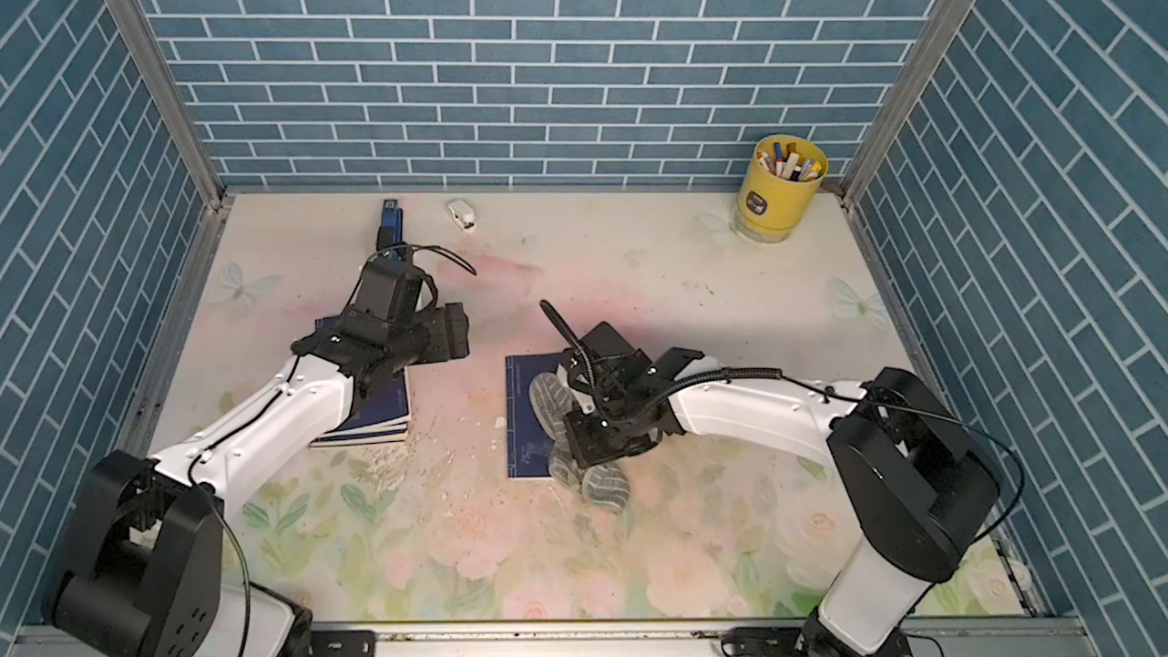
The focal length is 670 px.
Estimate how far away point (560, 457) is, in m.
0.882
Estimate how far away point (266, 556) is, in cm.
83.3
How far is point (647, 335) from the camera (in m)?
1.055
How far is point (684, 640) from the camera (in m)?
0.785
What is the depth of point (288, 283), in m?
1.104
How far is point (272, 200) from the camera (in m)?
1.231
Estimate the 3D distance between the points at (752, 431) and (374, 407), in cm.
50.7
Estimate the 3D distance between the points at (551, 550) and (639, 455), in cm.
16.6
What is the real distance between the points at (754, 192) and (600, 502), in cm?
56.1
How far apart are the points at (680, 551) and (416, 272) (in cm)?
49.1
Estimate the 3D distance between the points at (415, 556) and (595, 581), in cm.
22.2
